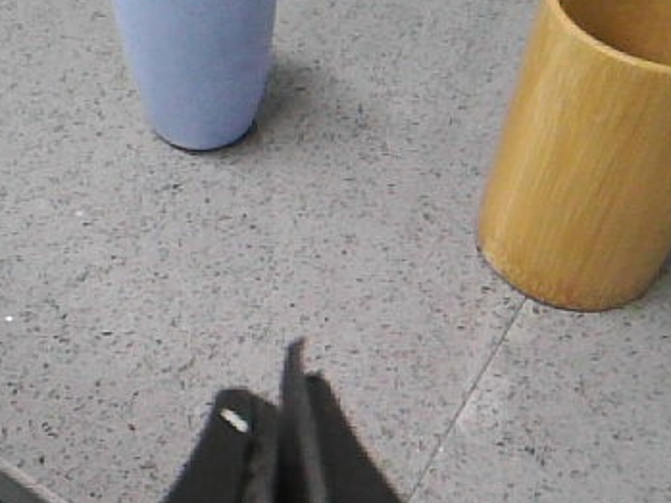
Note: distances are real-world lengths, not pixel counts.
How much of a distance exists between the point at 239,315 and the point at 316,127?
123 millimetres

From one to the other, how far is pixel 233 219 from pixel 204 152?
0.046 meters

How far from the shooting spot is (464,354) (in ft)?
1.302

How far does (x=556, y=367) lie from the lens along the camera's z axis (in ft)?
1.300

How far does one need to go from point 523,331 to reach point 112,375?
171mm

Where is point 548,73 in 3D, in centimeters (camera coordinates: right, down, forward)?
(7.6, -6.4, 34.3)

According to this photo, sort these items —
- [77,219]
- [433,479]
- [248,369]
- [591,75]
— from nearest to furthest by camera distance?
[591,75] < [433,479] < [248,369] < [77,219]

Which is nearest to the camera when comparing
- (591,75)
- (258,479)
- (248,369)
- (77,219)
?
(258,479)

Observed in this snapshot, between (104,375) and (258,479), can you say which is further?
(104,375)

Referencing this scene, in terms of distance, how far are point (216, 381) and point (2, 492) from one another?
0.302 feet

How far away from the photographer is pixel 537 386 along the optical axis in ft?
1.278

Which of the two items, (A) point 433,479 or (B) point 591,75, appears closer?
(B) point 591,75

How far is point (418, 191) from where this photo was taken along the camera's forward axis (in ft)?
1.491

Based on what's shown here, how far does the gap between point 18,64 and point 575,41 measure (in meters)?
0.306

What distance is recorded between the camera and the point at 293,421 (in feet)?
0.336

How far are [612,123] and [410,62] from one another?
198 mm

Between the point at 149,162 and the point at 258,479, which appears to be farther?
the point at 149,162

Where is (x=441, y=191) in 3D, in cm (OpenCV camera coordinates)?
(5.0, -2.9, 45.6)

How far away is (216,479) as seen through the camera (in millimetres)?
90

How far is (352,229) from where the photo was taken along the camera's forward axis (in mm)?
435

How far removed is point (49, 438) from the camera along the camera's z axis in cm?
35.7

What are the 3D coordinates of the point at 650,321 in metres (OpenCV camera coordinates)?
(0.132, 0.029, 0.415)

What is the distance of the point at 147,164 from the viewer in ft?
1.487
